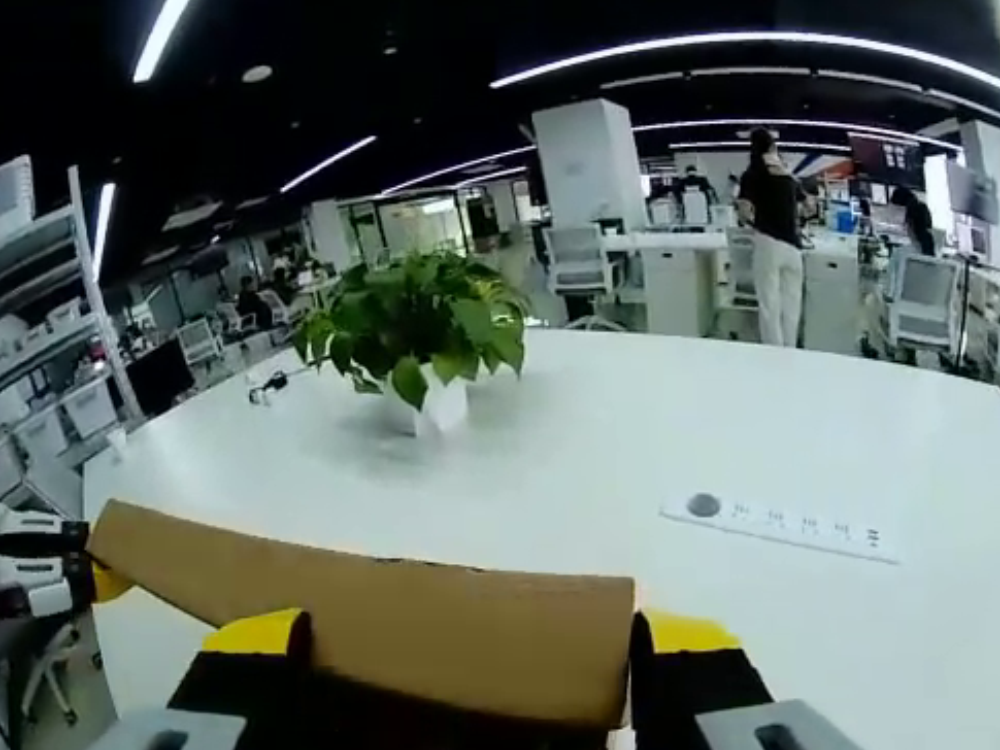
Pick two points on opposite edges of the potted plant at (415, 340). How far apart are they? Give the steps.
Physical size ≈ 25.4 cm
Opposite edges: (379, 392), (472, 259)
Size in the image = √((472 - 379)² + (392 - 259)²) = 162 px
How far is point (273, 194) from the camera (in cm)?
543.1
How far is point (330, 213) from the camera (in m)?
5.772
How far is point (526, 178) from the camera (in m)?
5.286
